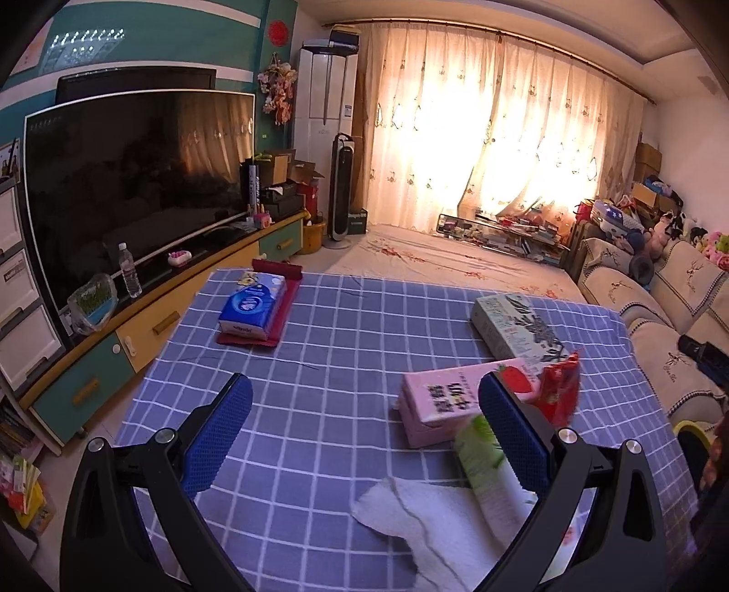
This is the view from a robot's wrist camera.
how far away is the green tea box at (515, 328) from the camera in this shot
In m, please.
It's roughly 0.273 meters from the lens.

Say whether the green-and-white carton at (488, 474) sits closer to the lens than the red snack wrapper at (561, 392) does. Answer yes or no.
yes

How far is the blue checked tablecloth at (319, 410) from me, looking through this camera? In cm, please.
It's 21.8 centimeters away.

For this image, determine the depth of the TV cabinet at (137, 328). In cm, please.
Maybe 88.5 centimeters.

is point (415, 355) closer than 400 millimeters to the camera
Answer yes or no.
yes

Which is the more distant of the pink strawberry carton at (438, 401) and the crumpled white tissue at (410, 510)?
It's the pink strawberry carton.

